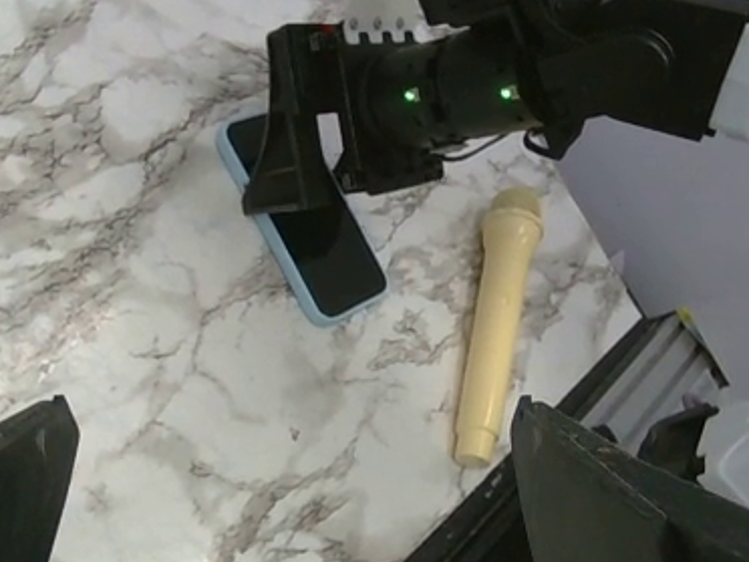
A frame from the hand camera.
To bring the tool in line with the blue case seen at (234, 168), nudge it left.
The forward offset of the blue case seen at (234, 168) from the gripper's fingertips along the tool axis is 328 mm.
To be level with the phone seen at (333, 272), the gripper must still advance 283 mm.
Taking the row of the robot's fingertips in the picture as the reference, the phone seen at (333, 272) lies above it.
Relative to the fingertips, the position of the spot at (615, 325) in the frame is higher.
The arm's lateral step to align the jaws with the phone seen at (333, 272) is 13 mm right.
